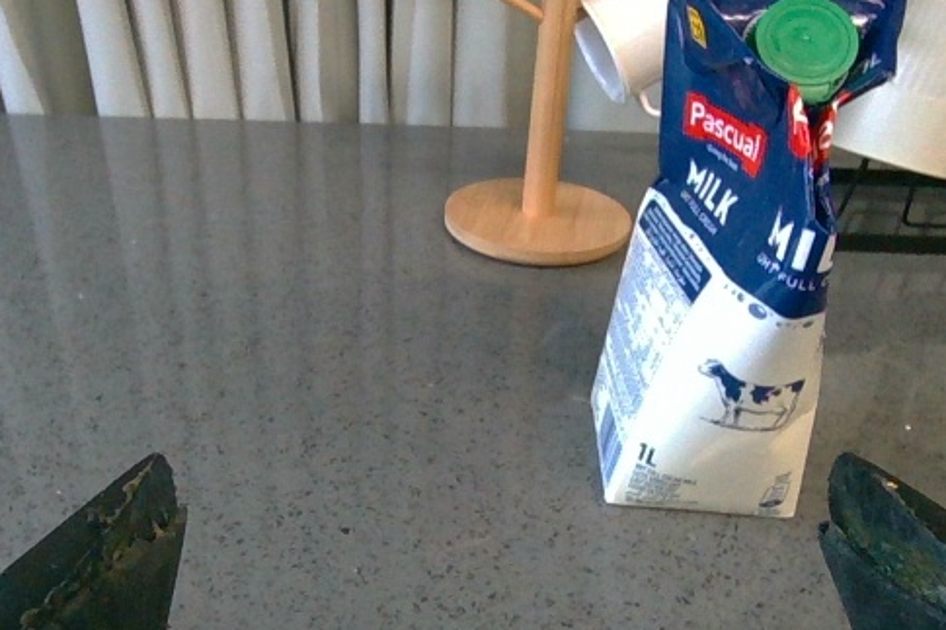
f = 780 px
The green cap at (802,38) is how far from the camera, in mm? 232 mm
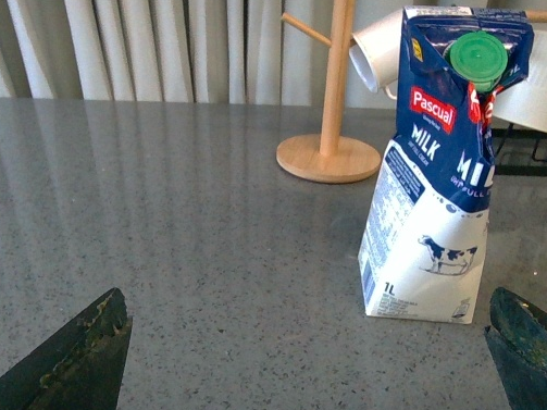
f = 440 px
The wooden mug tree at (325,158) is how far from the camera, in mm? 523 mm
